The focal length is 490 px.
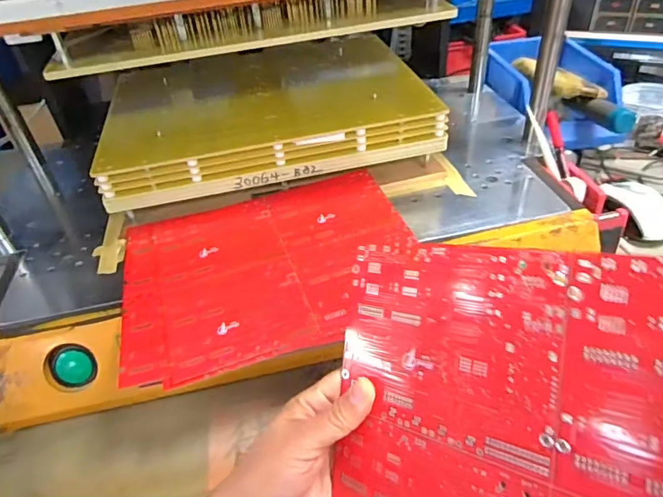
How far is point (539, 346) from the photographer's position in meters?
0.225

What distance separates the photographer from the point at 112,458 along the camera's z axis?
439 millimetres

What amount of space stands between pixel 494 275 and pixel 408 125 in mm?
346

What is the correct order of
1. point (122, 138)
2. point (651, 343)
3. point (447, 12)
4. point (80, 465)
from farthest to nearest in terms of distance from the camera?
point (122, 138) → point (447, 12) → point (80, 465) → point (651, 343)

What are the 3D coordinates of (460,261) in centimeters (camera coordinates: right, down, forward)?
(6.8, 0.7, 25.7)

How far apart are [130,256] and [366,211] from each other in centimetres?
25.6

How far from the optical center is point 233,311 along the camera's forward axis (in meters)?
0.453

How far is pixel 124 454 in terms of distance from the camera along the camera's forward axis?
441 mm

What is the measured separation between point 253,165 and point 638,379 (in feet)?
1.410

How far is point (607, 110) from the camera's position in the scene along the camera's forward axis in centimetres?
66.8

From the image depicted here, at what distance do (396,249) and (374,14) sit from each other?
0.331 meters

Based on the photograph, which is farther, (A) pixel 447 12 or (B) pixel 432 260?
(A) pixel 447 12

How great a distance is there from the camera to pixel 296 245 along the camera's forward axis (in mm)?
507

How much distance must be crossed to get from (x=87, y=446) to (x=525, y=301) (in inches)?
16.43

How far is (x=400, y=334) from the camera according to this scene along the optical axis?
28.0cm

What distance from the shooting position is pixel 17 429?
0.469 metres

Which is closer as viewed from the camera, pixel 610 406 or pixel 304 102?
pixel 610 406

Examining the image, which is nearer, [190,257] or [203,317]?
[203,317]

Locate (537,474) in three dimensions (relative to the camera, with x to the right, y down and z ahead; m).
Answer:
(0.093, 0.103, 0.222)

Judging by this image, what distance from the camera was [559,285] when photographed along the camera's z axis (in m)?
0.221

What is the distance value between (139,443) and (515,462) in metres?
0.351

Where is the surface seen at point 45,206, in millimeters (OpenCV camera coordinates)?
(-424, -62, 722)

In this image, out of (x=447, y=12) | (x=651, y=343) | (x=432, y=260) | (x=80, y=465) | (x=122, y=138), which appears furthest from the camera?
(x=122, y=138)
